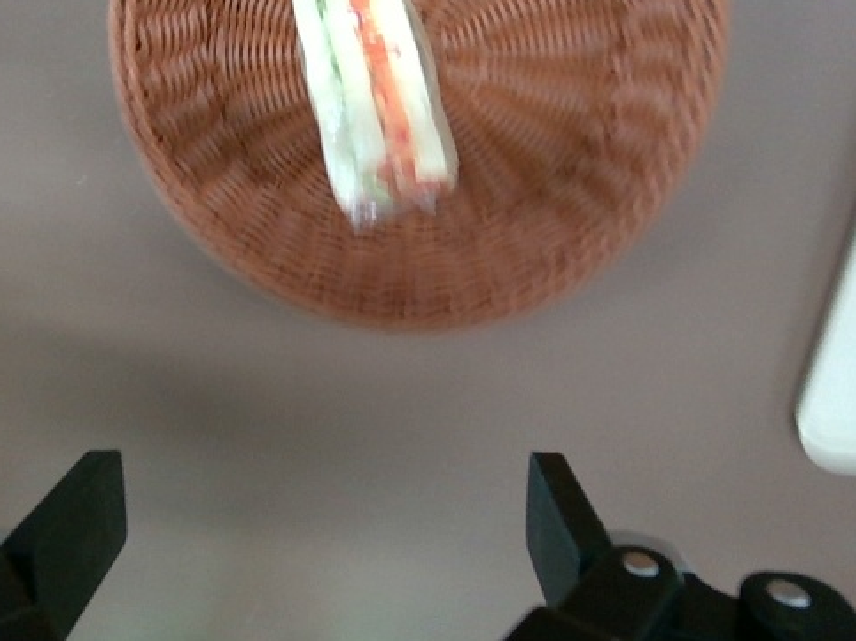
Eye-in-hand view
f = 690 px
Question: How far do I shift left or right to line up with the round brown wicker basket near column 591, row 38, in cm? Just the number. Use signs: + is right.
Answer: 12.4

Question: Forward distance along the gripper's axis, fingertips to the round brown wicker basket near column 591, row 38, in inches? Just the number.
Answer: 8.7

